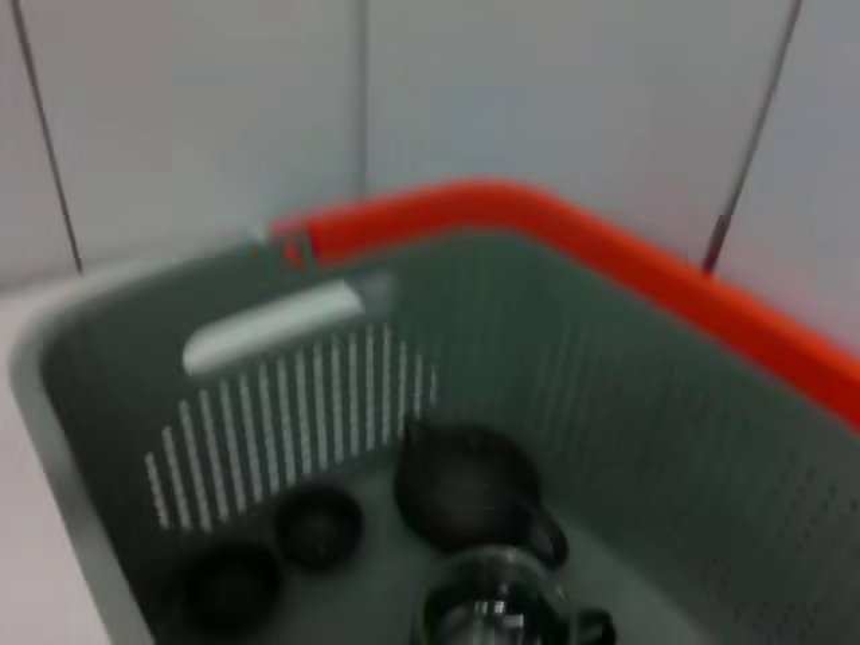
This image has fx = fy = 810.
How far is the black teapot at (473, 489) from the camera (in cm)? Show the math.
Physical size ≈ 8.3 cm
Opposite edges: (395, 478), (540, 500)
Size in the image = √((540 - 395)² + (500 - 478)²) = 147 px
Depth = focal length · physical size / size in the image = 810 · 8.3 / 147 = 45.7 cm
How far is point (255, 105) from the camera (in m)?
0.64
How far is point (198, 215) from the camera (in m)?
0.67
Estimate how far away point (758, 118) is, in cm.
35.8
